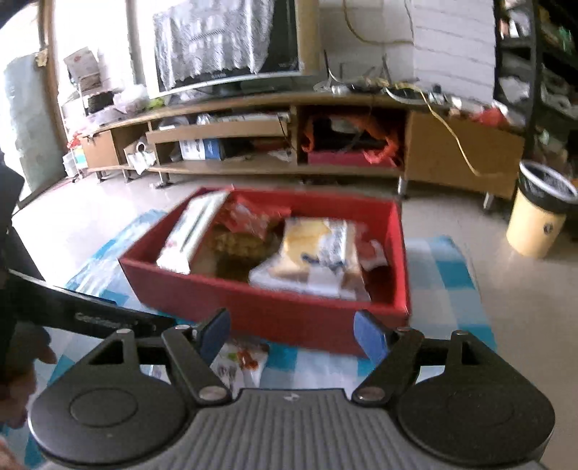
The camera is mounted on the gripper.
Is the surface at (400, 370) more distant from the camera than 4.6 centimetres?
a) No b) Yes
b) Yes
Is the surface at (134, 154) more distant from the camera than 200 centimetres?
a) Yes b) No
b) No
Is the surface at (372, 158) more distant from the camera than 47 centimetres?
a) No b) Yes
b) Yes
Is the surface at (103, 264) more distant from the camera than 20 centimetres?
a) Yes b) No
a) Yes
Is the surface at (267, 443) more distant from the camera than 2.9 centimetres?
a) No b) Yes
b) Yes
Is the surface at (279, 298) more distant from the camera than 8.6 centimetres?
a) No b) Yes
b) Yes
